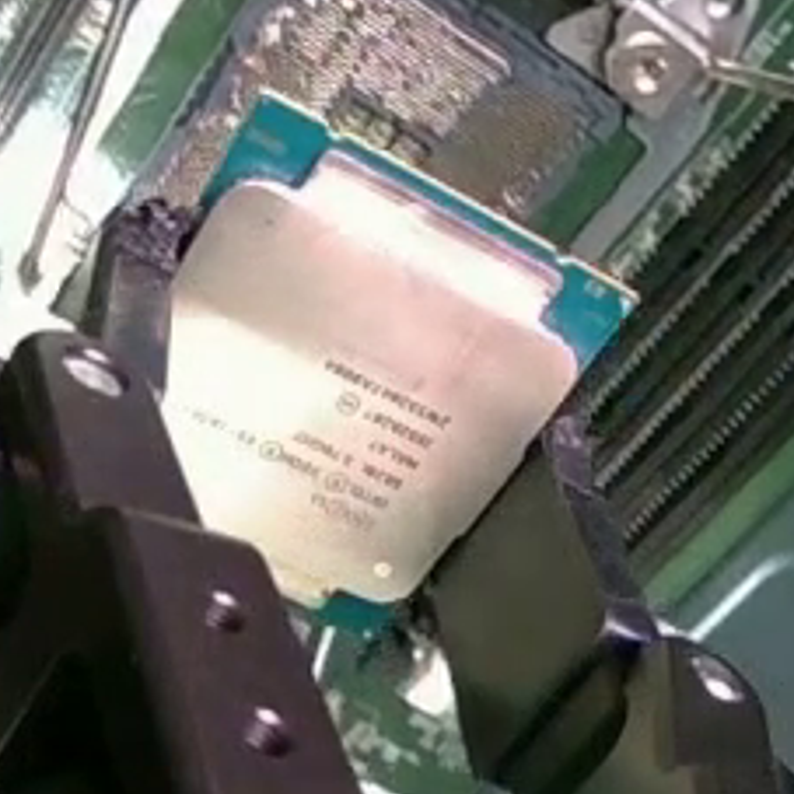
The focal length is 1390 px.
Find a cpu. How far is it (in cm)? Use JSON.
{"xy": [410, 344], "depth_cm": 14.3}
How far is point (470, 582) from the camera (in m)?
0.152
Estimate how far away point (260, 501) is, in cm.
15.2
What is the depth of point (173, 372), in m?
0.144
